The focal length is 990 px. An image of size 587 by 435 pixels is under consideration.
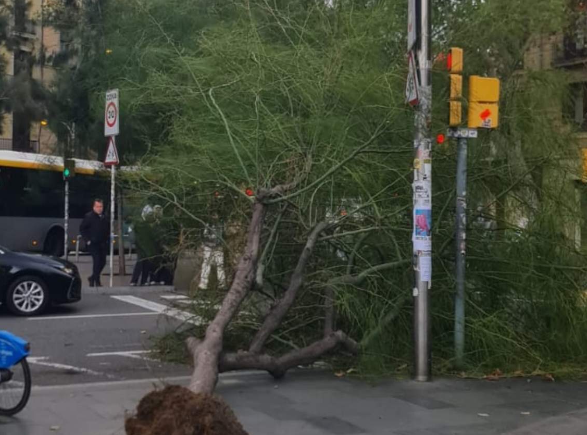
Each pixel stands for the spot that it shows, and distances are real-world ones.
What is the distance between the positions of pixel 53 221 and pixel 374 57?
2347 centimetres

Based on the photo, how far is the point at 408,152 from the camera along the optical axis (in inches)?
403

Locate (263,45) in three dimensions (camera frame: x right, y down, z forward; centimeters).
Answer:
(-33, -192, 1103)

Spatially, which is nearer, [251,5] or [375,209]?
[375,209]

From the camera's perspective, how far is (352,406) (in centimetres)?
828

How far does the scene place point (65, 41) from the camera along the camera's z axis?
90.5ft

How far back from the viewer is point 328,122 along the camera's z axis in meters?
9.82

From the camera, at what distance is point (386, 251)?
1032 centimetres

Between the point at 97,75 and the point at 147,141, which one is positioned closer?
the point at 147,141

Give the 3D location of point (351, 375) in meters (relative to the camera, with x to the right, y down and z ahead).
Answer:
(0.58, 1.56, 9.78)

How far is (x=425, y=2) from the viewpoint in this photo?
9.45 metres

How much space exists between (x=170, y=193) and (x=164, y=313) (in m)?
1.69

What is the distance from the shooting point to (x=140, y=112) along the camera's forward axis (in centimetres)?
1699

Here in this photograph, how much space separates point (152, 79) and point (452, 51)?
14.5 ft

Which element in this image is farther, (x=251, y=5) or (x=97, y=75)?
(x=97, y=75)

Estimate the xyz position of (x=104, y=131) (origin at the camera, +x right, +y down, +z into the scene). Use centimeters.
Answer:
(-398, -182, 2072)

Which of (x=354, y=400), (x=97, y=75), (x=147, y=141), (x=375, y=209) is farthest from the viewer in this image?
(x=97, y=75)

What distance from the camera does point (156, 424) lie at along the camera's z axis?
235 inches

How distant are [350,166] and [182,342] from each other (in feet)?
9.39

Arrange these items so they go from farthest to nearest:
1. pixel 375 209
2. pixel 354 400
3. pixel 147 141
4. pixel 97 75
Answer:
1. pixel 97 75
2. pixel 147 141
3. pixel 375 209
4. pixel 354 400

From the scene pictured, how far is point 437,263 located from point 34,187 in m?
23.5

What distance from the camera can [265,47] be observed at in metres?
10.9

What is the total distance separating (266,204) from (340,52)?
201 cm
